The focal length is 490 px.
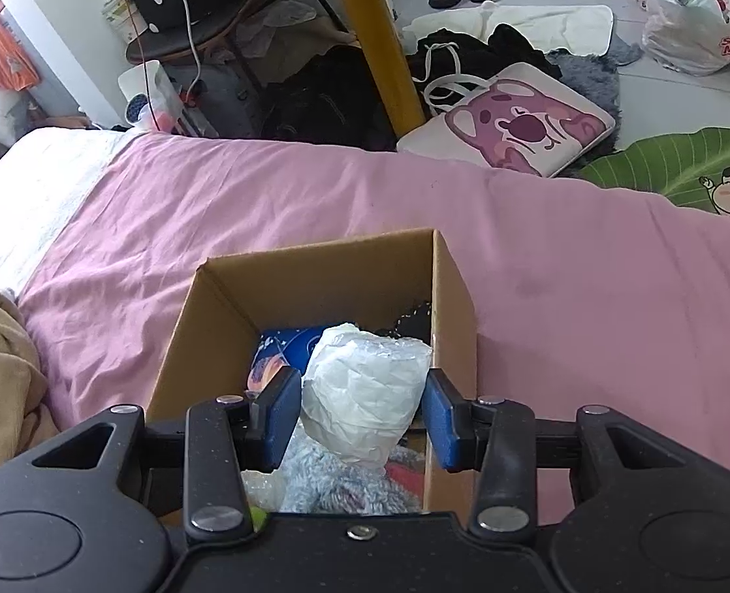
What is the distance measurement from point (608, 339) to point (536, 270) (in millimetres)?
64

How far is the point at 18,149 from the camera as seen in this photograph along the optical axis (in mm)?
792

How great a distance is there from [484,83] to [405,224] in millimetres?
711

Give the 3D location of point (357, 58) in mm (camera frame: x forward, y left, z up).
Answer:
(1017, 17, 540)

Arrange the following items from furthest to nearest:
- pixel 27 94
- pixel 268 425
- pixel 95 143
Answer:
pixel 27 94 > pixel 95 143 > pixel 268 425

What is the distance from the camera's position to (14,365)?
33.1 centimetres

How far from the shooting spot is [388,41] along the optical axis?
0.767 metres

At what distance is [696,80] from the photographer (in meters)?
0.851

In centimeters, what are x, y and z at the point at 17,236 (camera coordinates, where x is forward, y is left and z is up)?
(57.5, 50.7, 7.8)

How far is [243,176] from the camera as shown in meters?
0.433

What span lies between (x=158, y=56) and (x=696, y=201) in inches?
45.44

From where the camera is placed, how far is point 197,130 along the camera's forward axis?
1.091 m

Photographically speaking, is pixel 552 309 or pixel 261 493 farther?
pixel 552 309

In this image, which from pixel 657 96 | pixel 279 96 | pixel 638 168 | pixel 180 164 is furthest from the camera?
pixel 279 96

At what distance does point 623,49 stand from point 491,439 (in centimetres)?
125.7

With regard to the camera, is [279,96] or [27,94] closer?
[279,96]

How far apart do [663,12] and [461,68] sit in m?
0.501

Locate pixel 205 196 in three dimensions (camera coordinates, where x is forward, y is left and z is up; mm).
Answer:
(442, 153, 94)

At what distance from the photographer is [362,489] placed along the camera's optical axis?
177 mm

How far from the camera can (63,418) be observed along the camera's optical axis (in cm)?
34.9

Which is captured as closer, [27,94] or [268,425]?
[268,425]

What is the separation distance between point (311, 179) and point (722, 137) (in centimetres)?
87.9

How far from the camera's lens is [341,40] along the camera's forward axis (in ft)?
3.943
